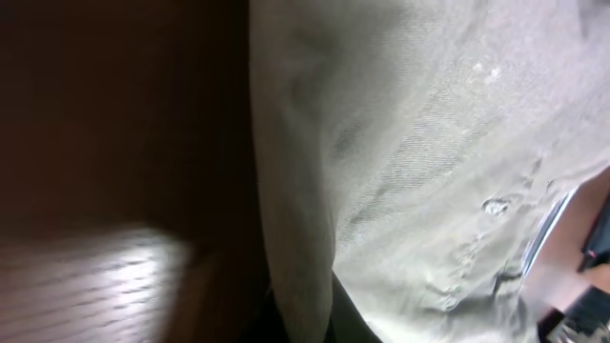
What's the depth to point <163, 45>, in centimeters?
roughly 7.5cm
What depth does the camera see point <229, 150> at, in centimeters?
roughly 9.4cm
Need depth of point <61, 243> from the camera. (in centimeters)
roughly 7.8cm
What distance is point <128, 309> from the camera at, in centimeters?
roughly 9.3cm
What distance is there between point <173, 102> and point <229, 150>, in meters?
roughly 0.021m
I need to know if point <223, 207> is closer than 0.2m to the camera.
yes
